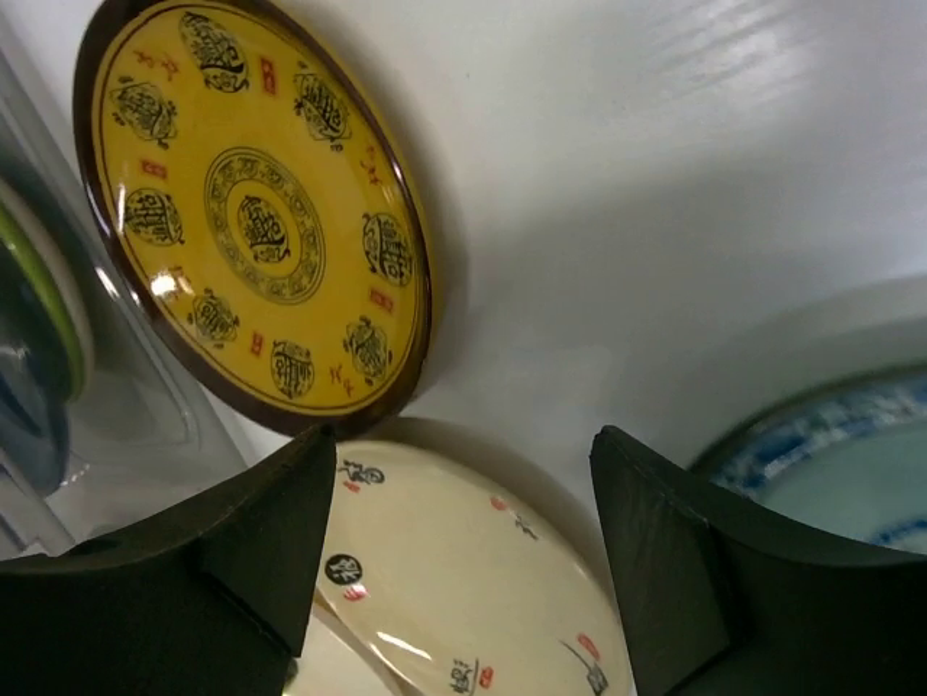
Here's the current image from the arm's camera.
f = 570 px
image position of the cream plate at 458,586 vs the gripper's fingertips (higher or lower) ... Lower
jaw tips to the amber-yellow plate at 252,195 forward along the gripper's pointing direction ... 83 mm
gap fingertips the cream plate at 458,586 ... 116 mm
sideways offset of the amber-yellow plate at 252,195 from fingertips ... Left by 70 mm
